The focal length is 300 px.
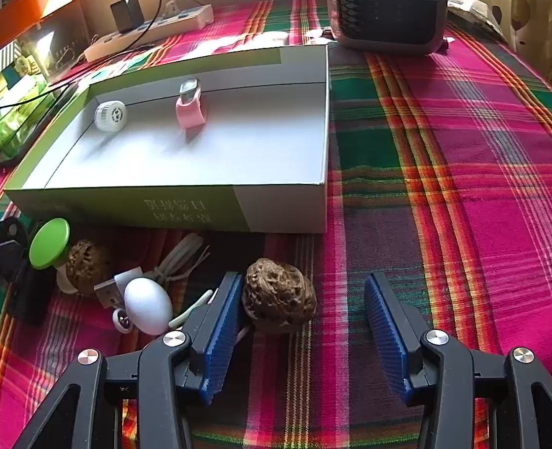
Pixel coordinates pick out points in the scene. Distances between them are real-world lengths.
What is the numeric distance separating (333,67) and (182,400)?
10.71 inches

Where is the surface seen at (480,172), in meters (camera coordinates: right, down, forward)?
(0.124, -0.030, 0.153)

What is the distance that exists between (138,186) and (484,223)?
0.577 feet

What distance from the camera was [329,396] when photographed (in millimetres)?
104

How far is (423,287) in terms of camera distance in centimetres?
12.3

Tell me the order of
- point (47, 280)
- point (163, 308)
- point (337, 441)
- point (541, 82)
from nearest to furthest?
point (337, 441) < point (163, 308) < point (47, 280) < point (541, 82)

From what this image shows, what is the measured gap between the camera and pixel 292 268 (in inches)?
4.66

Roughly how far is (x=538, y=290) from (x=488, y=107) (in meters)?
0.16

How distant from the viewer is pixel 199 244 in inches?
5.77

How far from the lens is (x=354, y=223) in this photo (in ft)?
0.49

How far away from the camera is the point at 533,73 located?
22.0 cm

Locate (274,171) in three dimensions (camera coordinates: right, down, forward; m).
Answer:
(-0.001, -0.031, 0.177)

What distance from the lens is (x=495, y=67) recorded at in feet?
0.75

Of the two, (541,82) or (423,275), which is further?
(541,82)

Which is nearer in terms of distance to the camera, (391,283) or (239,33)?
(391,283)

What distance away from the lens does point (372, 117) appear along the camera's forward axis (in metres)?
0.20

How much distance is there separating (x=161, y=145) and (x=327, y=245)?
14.7cm

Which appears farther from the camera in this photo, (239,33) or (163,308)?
(239,33)

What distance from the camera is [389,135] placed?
0.18 meters

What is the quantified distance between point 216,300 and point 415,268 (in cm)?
8.9

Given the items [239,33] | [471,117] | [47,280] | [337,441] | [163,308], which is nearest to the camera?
[337,441]

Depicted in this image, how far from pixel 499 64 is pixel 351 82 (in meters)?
0.19

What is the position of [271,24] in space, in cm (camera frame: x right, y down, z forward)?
(-1.2, -27.7, 35.8)
